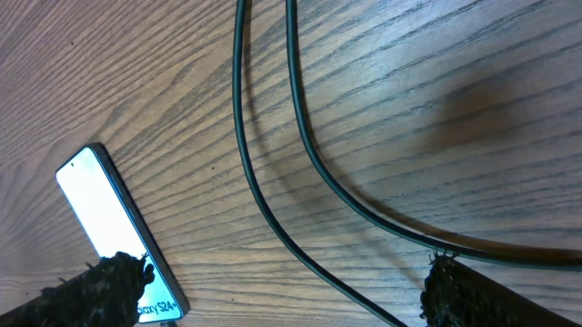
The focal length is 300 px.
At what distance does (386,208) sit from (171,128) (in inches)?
5.63

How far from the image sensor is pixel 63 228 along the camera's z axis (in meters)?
0.297

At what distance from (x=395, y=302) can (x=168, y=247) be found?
17.0 cm

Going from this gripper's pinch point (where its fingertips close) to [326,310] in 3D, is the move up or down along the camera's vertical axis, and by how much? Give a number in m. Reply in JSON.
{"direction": "down", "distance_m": 0.059}

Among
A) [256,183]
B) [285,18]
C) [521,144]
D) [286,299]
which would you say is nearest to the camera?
[521,144]

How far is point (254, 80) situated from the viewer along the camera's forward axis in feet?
0.527

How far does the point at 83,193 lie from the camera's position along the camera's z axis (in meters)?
0.248

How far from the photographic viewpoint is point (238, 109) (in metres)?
0.158

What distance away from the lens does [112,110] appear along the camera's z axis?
0.707ft

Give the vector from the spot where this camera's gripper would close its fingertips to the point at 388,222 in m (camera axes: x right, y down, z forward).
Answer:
(0.051, -0.004, 0.053)

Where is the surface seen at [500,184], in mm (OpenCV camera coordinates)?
(91, 10, 126)

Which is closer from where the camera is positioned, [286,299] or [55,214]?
[286,299]

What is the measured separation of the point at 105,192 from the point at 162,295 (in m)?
0.096

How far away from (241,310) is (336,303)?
0.079 meters

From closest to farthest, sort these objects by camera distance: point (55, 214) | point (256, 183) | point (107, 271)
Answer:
1. point (107, 271)
2. point (256, 183)
3. point (55, 214)

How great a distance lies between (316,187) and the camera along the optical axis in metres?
0.163

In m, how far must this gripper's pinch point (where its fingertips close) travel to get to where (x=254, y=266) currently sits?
0.114

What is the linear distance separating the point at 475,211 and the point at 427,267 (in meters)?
0.038

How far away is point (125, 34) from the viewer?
19.0 cm

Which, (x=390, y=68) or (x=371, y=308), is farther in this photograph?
(x=371, y=308)

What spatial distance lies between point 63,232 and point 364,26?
13.38 inches

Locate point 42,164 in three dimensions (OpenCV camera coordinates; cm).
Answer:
(-23.5, 0.3, 27.9)

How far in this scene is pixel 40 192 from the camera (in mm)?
296

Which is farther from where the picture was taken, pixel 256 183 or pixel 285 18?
pixel 256 183

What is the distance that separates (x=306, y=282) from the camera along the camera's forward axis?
185mm

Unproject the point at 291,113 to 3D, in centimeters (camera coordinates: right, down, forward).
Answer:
(0.2, -2.6, 15.7)

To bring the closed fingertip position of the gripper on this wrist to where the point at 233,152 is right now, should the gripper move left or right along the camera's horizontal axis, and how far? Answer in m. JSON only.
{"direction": "left", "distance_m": 0.033}
